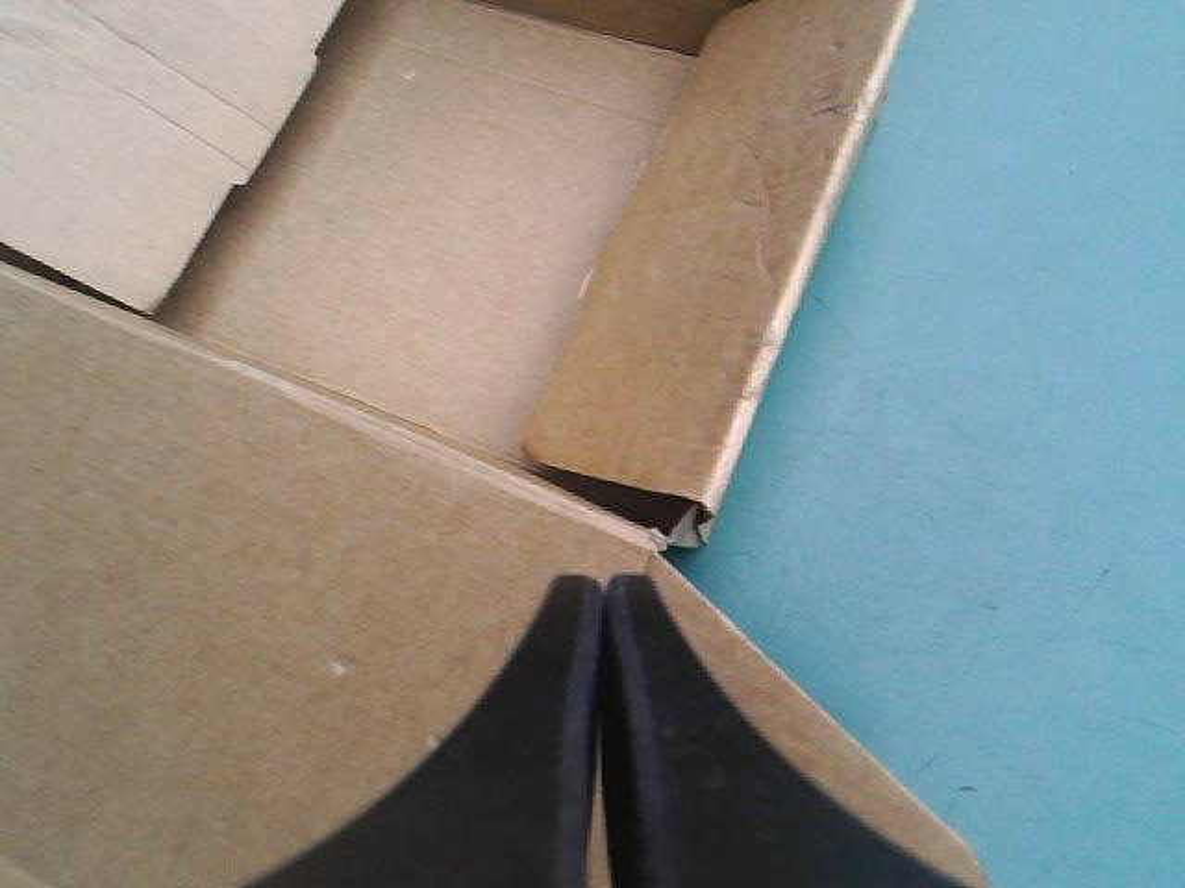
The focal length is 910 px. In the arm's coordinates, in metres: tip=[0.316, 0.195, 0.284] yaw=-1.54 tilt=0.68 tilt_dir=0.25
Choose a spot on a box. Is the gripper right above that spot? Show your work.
Box: pixel (504, 272)
Spot straight below the gripper: (690, 668)
Offset right in the image ≈ -0.070 m
Offset up in the image ≈ 0.147 m
Image right, in the arm's axes = (cos(yaw), sin(yaw)) = (cos(-1.54), sin(-1.54)) = (0.031, -1.000)
Image up, in the arm's axes = (-sin(yaw), cos(yaw)) = (1.000, 0.031)
Move = offset right × image right + offset up × image up = -0.070 × (0.031, -1.000) + 0.147 × (1.000, 0.031) = (0.145, 0.075) m
New position = tip + move = (0.316, 0.195) + (0.145, 0.075) = (0.461, 0.270) m
Length of the move = √(0.145² + 0.075²) = 0.163 m
Lined up (within 0.02 m)? 0.163 ≥ 0.02, so no
